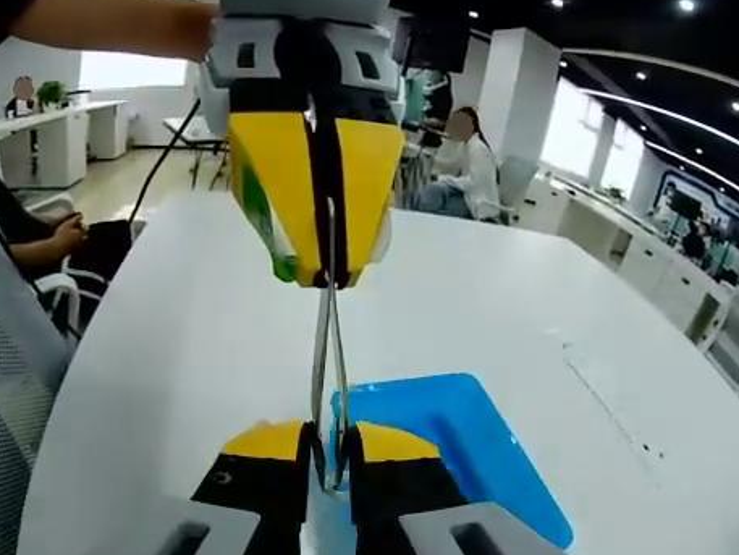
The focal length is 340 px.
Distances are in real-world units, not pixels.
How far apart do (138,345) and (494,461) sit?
0.318 meters

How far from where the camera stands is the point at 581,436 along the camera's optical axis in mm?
287

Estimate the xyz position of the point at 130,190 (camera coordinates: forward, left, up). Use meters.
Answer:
(2.315, 2.013, 0.744)

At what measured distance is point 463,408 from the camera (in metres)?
0.262

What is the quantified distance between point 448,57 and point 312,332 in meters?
1.737

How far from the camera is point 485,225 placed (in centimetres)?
86.8

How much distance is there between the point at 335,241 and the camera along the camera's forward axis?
0.092 metres

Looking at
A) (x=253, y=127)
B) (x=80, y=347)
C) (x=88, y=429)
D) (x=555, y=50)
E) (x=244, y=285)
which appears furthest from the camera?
(x=555, y=50)

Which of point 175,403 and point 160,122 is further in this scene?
point 160,122

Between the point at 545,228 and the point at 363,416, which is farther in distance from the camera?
the point at 545,228

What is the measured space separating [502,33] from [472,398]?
183.55 inches

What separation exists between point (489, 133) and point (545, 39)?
5.096ft

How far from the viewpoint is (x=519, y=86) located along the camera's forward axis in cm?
329.1

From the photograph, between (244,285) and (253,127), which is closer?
(253,127)

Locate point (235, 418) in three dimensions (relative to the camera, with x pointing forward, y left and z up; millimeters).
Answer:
(232, 101, -109)

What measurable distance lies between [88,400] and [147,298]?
5.85 inches

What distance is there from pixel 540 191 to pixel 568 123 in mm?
2296

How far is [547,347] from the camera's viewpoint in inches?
16.70

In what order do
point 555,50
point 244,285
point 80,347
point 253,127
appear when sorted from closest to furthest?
point 253,127
point 80,347
point 244,285
point 555,50

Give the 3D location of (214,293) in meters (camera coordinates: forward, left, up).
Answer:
(0.356, 0.174, -0.019)

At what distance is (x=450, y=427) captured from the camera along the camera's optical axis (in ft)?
0.876

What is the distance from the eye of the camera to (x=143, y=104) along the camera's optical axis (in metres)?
3.158

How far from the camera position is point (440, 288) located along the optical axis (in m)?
0.497
